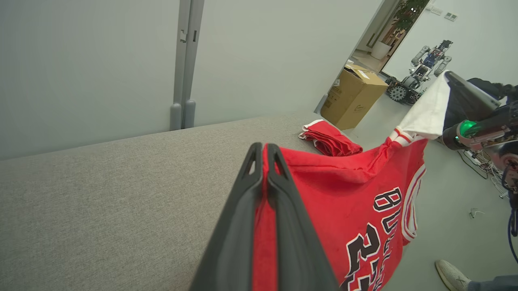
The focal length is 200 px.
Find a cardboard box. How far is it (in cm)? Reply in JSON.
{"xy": [352, 97], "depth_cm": 112.4}
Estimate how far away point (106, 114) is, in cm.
59.0
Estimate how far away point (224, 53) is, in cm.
70.6
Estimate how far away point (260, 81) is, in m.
0.888
